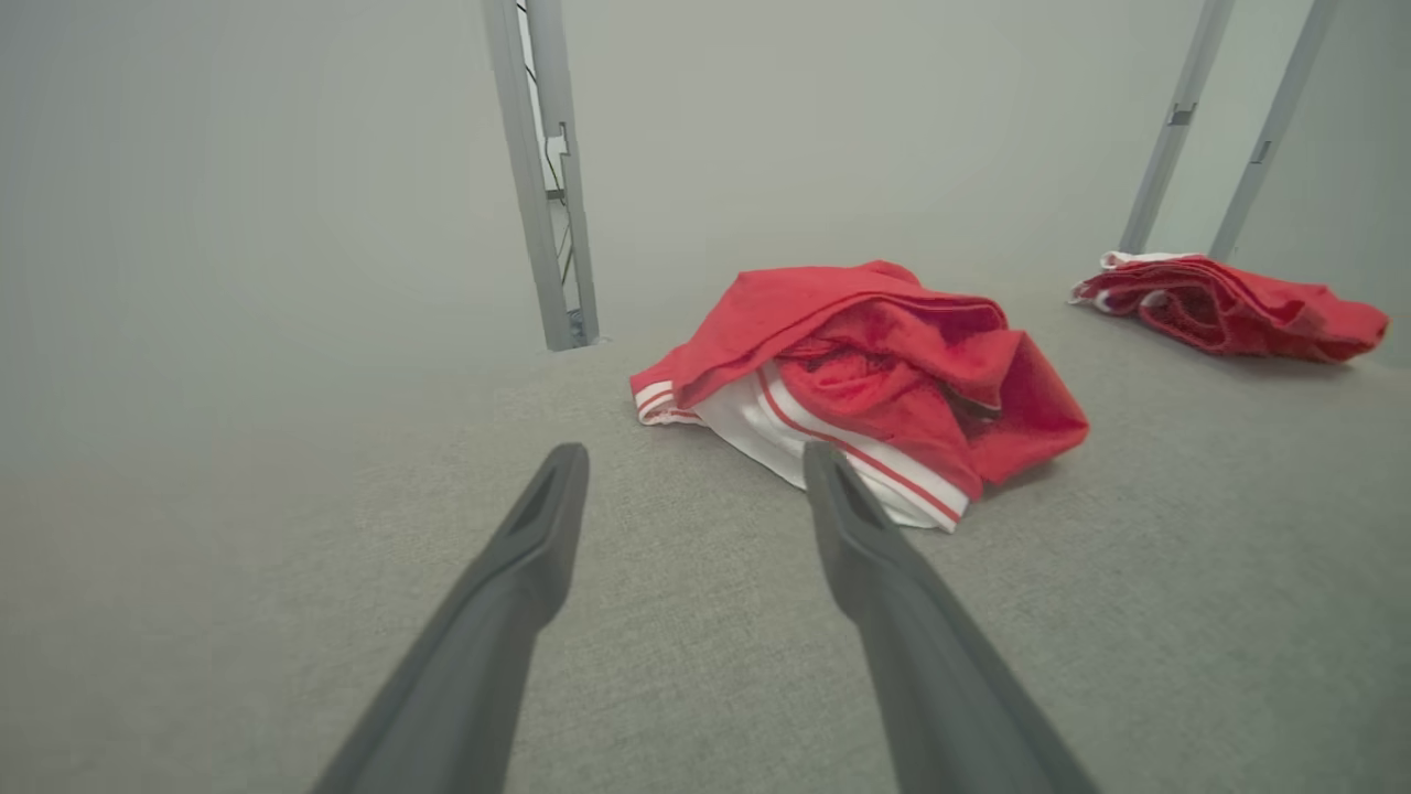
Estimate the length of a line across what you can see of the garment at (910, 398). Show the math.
Real size ≈ 17.9 cm
Opposite edges: (704, 322), (1059, 454)
Size in pixels = √((1059 − 704)² + (454 − 322)²) = 379 px
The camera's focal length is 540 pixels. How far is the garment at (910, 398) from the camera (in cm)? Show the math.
Depth = focal length × real size / size in pixels = 540 × 17.9 / 379 = 25.5 cm
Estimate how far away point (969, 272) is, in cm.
87.2
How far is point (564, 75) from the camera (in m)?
0.56
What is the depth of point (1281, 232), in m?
0.77
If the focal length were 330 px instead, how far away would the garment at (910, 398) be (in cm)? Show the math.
Depth = focal length × real size / size in pixels = 330 × 17.9 / 379 = 15.6 cm
